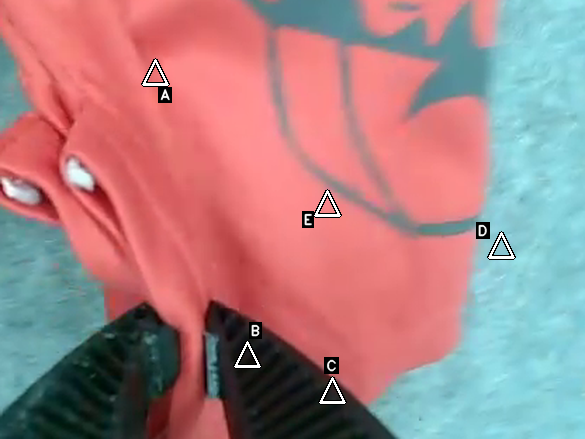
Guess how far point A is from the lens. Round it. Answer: 15 cm
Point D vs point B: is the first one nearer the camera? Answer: no
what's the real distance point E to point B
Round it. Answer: 7 cm
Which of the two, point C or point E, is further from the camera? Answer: point E
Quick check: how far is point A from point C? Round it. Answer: 9 cm
